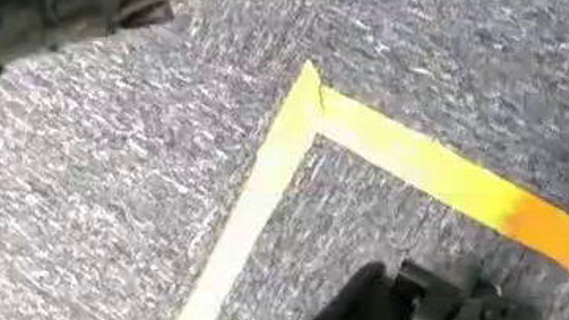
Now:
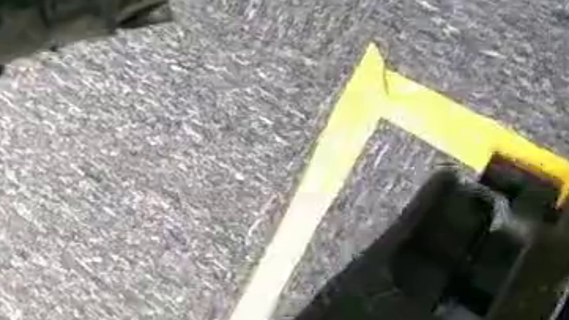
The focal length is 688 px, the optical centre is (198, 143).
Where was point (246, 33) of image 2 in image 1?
[188, 51]
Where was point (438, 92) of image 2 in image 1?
[371, 107]
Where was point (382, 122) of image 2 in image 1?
[318, 136]
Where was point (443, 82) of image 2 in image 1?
[375, 98]
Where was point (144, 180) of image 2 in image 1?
[89, 194]
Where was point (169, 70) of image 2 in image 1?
[114, 86]
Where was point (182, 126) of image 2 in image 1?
[127, 141]
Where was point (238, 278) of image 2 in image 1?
[182, 289]
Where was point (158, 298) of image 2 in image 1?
[104, 311]
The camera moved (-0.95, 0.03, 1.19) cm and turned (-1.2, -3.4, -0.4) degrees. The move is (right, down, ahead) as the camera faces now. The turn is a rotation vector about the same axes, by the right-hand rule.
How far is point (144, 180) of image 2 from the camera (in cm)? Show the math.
Match in image 1: (89, 194)
Lens distortion: small
Corrected for the turn = (89, 194) rotated by (1.2, 3.4, 0.4) degrees = (130, 179)
Shift in x = 130 - 144 = -14 px
Pixels from centre = 130 - 198 = -68 px
Depth = (focal length * move right - pixels from centre * move ahead) / shift = (688 * (-0.95) - (-68) * 1.19) / (-14) = (-653.6 - (-80.92)) / (-14) = -572.68 / (-14) = 40.9 cm
